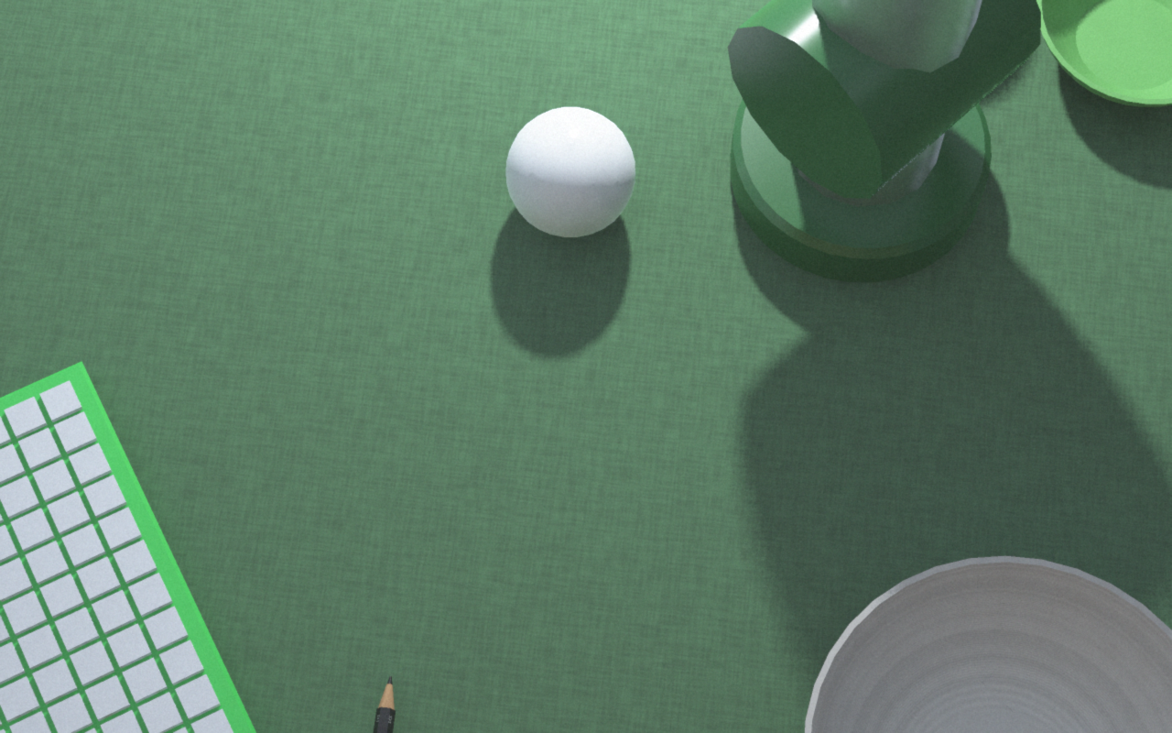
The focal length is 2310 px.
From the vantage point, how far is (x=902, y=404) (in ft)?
3.848

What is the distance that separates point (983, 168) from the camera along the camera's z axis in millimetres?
1190

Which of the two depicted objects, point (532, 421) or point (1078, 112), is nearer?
point (532, 421)

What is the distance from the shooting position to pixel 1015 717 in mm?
1102

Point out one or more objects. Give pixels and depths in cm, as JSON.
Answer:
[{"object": "ball", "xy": [570, 172], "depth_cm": 115.6}]

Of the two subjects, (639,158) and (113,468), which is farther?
(639,158)

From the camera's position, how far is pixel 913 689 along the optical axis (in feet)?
3.610

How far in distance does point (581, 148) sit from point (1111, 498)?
316mm

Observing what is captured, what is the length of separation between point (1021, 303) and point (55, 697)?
52.2 cm

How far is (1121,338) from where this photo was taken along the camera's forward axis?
46.79 inches

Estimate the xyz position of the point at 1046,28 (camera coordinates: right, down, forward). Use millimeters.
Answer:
(243, -178, 1224)

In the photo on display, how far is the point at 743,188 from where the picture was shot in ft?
3.904

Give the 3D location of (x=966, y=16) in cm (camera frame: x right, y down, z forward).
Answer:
(17.1, -15.7, 104.2)

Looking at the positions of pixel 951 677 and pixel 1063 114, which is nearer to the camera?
pixel 951 677

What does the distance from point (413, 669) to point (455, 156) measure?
0.928 ft

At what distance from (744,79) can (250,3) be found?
0.306 metres

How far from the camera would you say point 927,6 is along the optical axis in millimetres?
1015

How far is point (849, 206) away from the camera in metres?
1.180
